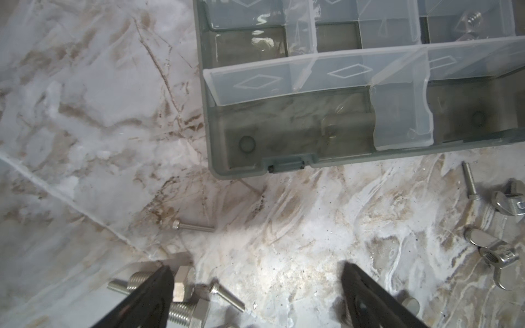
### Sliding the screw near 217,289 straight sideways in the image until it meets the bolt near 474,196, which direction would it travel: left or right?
right

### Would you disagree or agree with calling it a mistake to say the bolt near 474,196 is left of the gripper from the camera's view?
agree

